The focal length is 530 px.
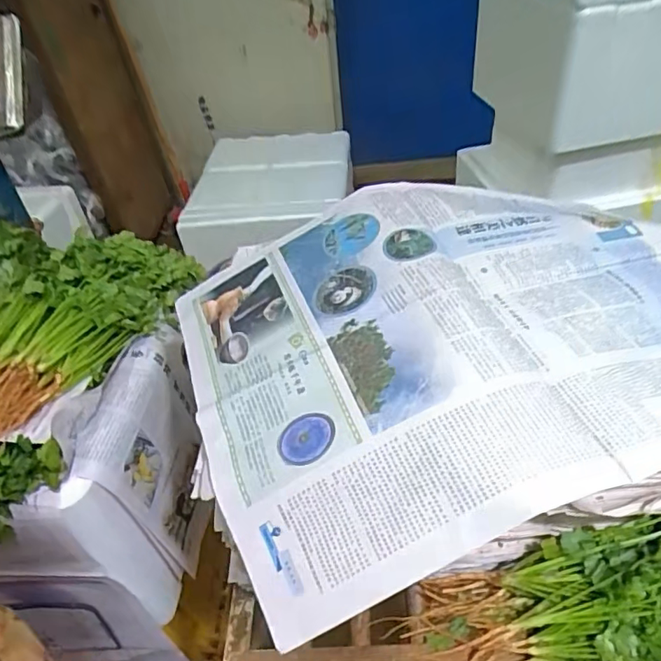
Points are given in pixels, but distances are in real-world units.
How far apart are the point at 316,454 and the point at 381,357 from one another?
0.309ft

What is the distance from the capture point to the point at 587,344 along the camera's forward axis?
1.363 ft

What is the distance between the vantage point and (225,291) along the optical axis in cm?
56.9

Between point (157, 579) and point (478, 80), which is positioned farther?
point (478, 80)

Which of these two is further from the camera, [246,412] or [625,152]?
[625,152]

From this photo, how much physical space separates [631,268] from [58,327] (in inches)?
24.57

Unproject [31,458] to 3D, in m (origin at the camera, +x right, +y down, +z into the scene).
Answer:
(-0.287, 0.126, 0.521)

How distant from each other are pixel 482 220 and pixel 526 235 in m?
0.046

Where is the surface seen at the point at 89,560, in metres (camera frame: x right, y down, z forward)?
(-0.255, 0.246, 0.555)

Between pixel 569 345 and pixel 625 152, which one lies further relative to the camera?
pixel 625 152

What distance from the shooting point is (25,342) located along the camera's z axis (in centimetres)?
62.7

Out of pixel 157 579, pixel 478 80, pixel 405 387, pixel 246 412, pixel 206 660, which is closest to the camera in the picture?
pixel 405 387

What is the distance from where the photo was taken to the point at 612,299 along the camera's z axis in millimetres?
469

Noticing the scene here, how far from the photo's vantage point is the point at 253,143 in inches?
108.50

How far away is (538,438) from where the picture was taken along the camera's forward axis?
338 millimetres

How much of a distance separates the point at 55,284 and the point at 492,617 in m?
0.638

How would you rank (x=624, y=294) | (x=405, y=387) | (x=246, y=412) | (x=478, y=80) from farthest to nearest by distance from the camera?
(x=478, y=80), (x=624, y=294), (x=246, y=412), (x=405, y=387)

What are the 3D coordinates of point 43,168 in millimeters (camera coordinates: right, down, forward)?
(-1082, -595, 2226)

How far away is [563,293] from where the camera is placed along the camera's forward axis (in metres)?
0.473

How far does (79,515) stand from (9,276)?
337 millimetres

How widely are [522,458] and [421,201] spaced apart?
330 mm

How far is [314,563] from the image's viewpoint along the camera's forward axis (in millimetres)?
345

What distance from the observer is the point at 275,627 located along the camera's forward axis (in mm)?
338
